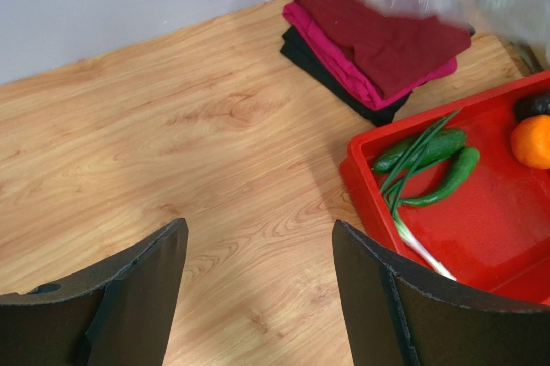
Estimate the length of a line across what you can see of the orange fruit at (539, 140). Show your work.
True size ≈ 8.4 cm
Endpoints: (534, 116), (546, 169)
Apparent size = √((546 - 534)² + (169 - 116)²) = 54 px
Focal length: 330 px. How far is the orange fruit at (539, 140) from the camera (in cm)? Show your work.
Depth = focal length × true size / apparent size = 330 × 8.4 / 54 = 51.3 cm
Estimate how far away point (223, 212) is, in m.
0.440
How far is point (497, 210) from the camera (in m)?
0.521
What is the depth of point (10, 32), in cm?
36.3
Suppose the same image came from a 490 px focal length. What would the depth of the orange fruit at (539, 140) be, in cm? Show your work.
Depth = focal length × true size / apparent size = 490 × 8.4 / 54 = 76.2 cm
